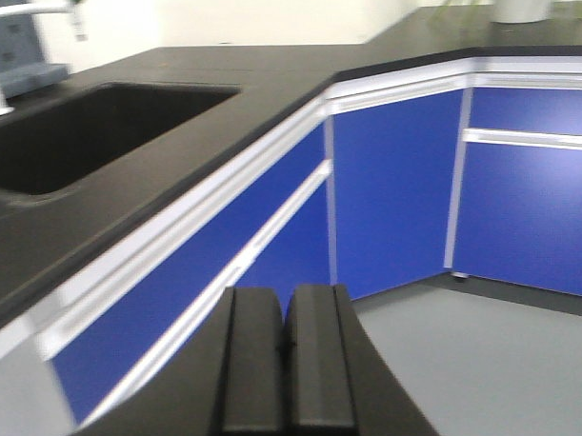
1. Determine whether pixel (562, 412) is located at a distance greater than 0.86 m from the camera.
Yep.
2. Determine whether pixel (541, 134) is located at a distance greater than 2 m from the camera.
Nope.
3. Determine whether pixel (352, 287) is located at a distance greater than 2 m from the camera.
Nope.
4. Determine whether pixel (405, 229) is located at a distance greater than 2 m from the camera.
Nope.
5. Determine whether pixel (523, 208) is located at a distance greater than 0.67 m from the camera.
Yep.
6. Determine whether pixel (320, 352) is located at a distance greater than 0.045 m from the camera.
Yep.
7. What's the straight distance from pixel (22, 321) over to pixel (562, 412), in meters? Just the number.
1.169
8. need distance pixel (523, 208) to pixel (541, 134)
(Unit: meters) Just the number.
0.209
